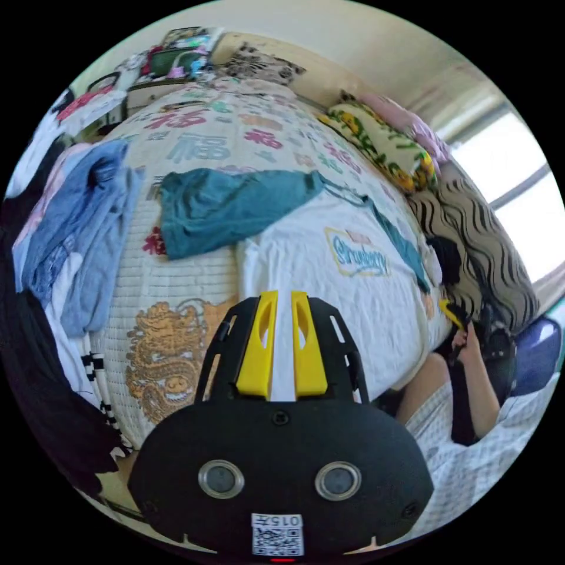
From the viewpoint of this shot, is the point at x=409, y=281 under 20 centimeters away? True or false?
False.
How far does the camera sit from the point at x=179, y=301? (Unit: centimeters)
20.0
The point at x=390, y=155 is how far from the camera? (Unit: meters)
0.742
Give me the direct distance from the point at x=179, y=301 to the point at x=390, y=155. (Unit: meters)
1.337
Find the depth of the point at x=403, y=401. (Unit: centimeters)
38.6
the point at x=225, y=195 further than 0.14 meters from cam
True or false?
True.
